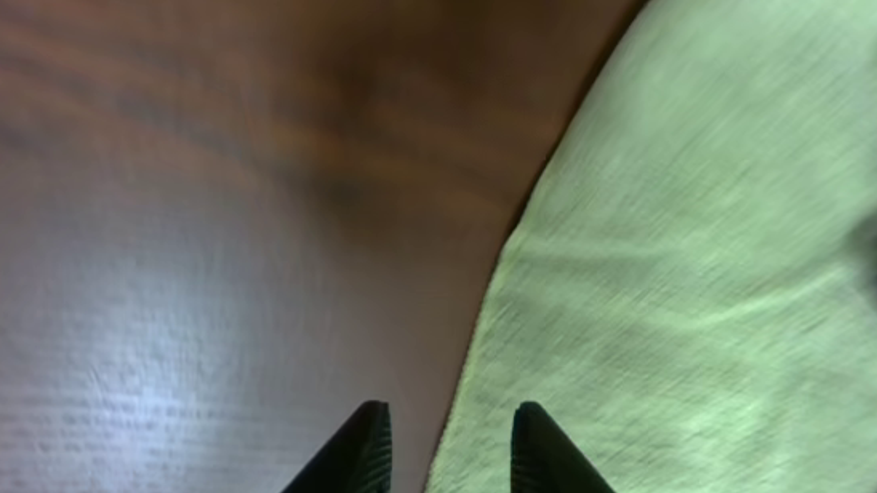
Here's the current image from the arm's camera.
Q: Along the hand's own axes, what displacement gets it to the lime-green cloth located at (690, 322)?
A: Right by 0.100 m / down by 0.049 m / forward by 0.106 m
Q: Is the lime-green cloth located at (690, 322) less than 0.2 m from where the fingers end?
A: Yep
